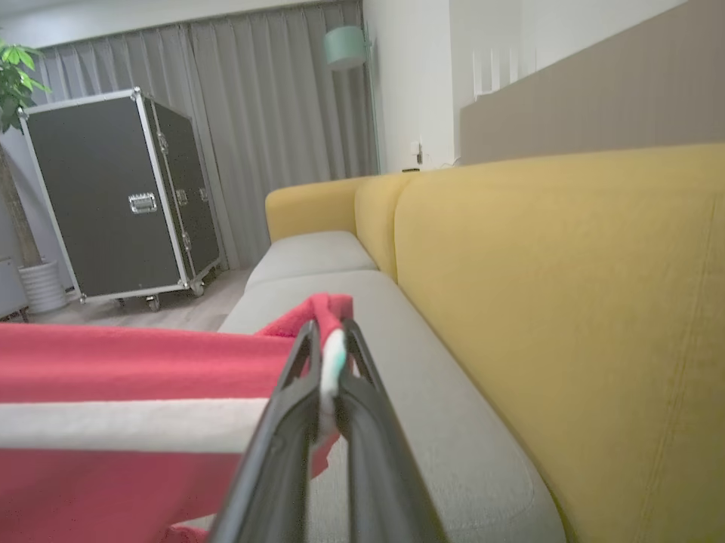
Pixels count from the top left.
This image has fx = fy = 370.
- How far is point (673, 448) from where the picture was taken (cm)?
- 33.5 cm
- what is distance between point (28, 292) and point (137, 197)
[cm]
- 119.3 cm
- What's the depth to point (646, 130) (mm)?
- 698 mm
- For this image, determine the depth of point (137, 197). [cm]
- 207.9 cm
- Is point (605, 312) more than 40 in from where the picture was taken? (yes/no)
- no
